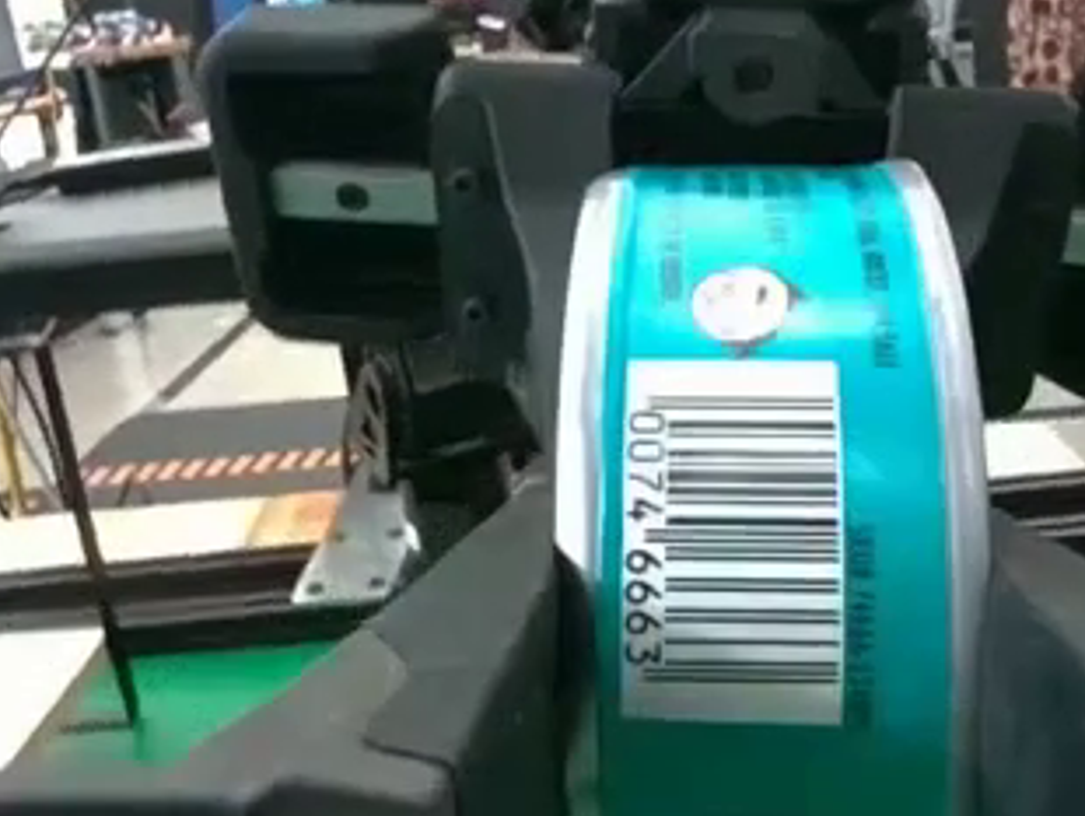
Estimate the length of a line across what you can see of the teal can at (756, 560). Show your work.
Actual size ≈ 3.3 cm
Opposite edges: (572, 560), (985, 560)
Apparent size = 985 − 572 = 413 px
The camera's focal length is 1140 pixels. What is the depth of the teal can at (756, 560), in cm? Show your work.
Depth = focal length × actual size / apparent size = 1140 × 3.3 / 413 = 9.1 cm
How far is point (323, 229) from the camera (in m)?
0.21
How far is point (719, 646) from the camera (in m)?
0.09
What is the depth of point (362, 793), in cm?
5.3
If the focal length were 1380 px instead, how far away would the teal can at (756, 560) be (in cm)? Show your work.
Depth = focal length × actual size / apparent size = 1380 × 3.3 / 413 = 11.0 cm
